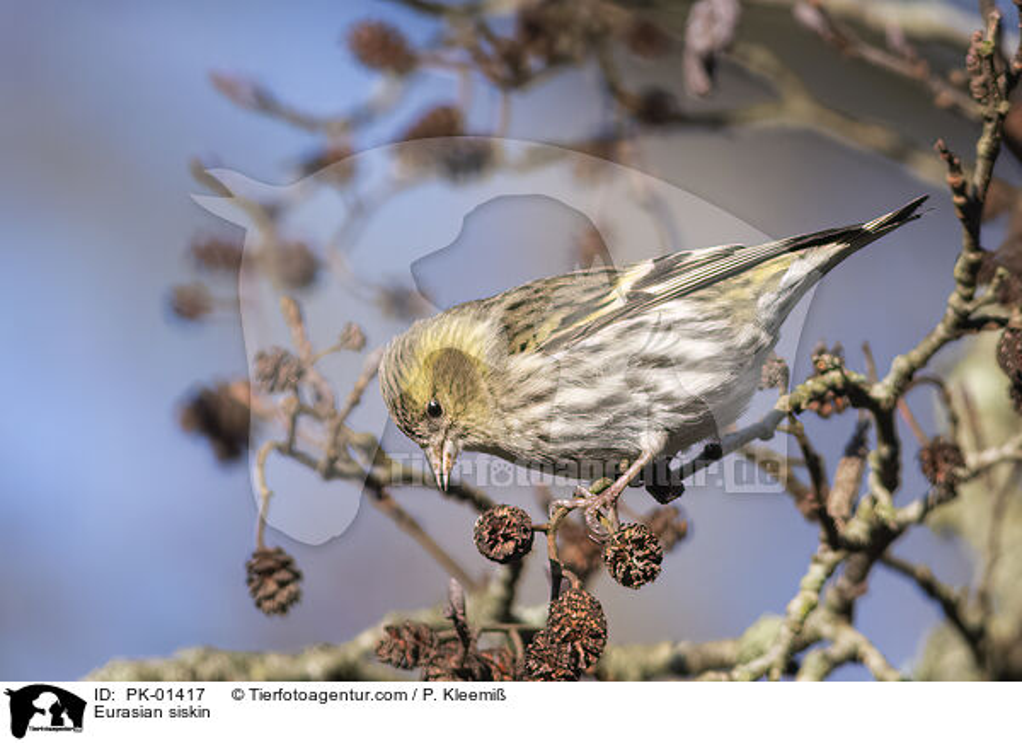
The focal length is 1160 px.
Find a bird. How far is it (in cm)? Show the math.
Pixel: (608, 355)
Edges: (399, 426), (915, 217)
Size in pixels = √((915 - 399)² + (426 - 217)²) = 557 px
Real size ≈ 12.5 cm
Depth = focal length × real size / size in pixels = 1160 × 12.5 / 557 = 26.0 cm
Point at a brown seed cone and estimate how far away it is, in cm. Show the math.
Pixel: (578, 626)
Edges: (566, 592), (591, 663)
Size in pixels = √((591 - 566)² + (663 - 592)²) = 75 px
Real size ≈ 1.5 cm
Depth = focal length × real size / size in pixels = 1160 × 1.5 / 75 = 23.2 cm
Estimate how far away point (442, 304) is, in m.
0.262
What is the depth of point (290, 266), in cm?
27.2
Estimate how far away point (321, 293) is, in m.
0.270
